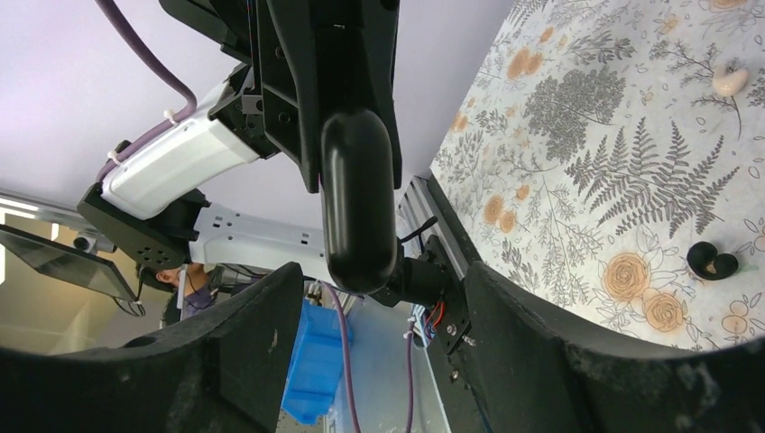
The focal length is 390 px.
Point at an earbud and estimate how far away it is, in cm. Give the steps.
Position in the image: (713, 265)
Edges: (703, 278), (717, 252)
Span in pixels = sqrt((717 - 703)**2 + (278 - 252)**2) = 30 px
Actual span ~ 1.9 cm
Distance = focal length * actual span / span in pixels = 390 * 1.9 / 30 = 24.7 cm
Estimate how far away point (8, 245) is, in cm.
68.2
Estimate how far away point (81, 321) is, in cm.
274.5
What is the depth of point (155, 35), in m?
0.619
